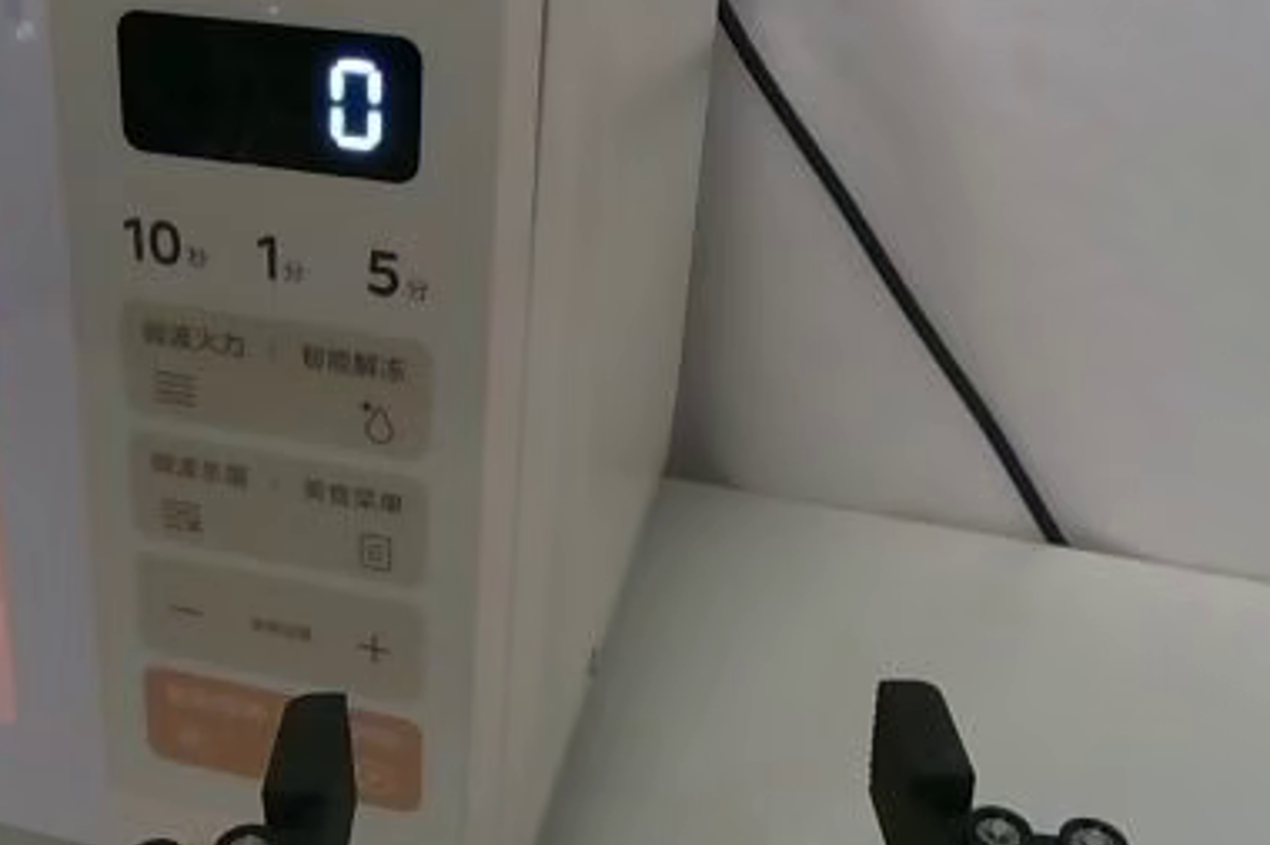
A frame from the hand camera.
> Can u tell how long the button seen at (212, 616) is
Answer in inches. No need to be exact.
2 in
